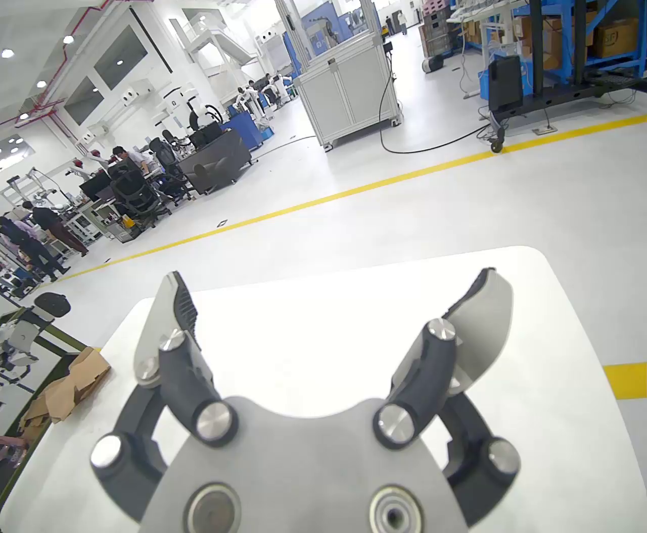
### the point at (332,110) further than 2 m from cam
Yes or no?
yes

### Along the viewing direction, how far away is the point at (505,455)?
0.06 m

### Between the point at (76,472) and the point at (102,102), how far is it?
6.89 m

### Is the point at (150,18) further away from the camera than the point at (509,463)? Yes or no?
yes

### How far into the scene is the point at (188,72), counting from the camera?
4.68 m

